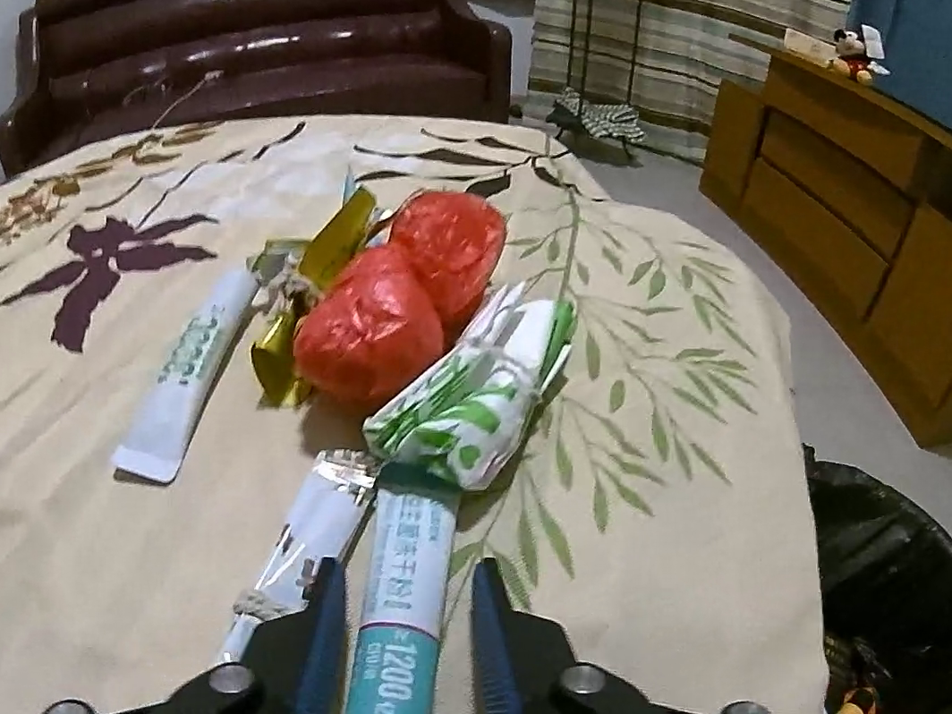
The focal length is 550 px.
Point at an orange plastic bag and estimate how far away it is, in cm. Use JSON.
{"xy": [372, 332], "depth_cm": 15.0}
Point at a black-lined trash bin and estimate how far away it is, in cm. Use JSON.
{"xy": [869, 542], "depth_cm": 27.4}
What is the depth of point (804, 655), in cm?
11.3
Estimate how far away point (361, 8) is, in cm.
181.6
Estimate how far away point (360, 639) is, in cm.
11.6
